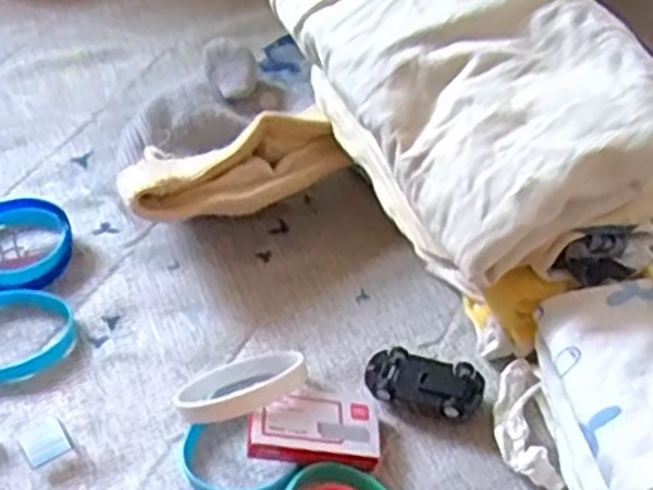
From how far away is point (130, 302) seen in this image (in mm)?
537

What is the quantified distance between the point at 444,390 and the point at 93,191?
28.9 centimetres

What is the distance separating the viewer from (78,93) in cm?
69.2

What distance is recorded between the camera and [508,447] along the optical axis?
44.5 centimetres

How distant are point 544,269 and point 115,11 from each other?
48.4 cm

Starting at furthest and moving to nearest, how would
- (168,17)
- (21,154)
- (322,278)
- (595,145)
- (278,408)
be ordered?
1. (168,17)
2. (21,154)
3. (322,278)
4. (278,408)
5. (595,145)

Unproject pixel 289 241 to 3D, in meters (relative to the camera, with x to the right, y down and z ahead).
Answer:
(-0.024, -0.002, 0.575)

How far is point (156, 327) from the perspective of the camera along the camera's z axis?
0.523 meters

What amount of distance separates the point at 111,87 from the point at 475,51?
34.2 centimetres

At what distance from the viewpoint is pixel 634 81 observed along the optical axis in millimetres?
424

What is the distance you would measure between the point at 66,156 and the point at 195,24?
18.7 cm

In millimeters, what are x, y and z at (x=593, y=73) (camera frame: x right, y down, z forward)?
(137, -87, 442)

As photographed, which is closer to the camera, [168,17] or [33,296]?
[33,296]

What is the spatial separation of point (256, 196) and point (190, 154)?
6.3 centimetres

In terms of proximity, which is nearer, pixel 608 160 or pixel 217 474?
pixel 608 160

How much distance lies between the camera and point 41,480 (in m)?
0.450

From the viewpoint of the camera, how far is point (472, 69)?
459 mm

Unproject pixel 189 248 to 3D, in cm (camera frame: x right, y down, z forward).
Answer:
(-9.0, 0.3, 57.2)

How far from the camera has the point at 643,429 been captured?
36.9 centimetres

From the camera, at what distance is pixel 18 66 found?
0.711 m

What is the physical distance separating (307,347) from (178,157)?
150mm

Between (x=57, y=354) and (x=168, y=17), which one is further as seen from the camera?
(x=168, y=17)

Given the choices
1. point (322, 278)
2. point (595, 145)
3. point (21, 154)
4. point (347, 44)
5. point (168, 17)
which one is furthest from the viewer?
point (168, 17)
